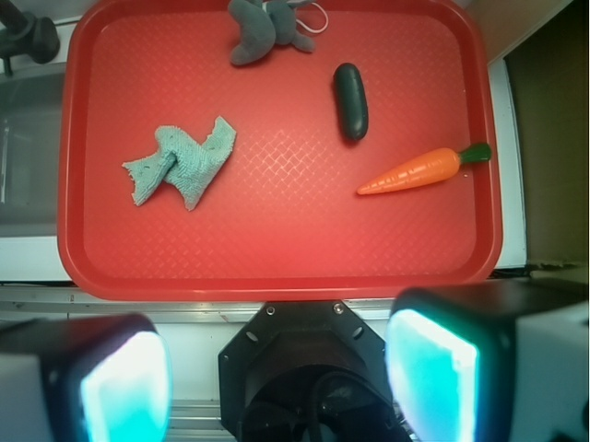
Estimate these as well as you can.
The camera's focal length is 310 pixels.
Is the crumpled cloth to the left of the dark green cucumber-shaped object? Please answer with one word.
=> Yes
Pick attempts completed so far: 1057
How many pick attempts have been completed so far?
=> So far, 1057 pick attempts have been completed.
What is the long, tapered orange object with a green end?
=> It is a toy carrot.
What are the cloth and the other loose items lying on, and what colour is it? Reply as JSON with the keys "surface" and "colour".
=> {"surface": "tray", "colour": "red"}
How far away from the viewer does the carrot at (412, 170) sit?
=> The camera is separated from the carrot at (412, 170) by 26.6cm.
